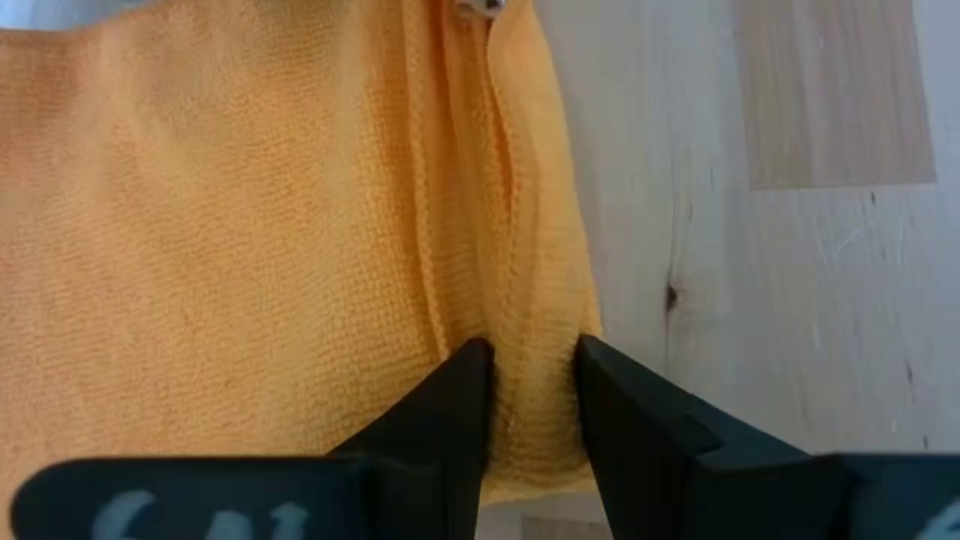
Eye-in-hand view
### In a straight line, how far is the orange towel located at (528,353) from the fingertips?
Around 1.3 centimetres, I'd say.

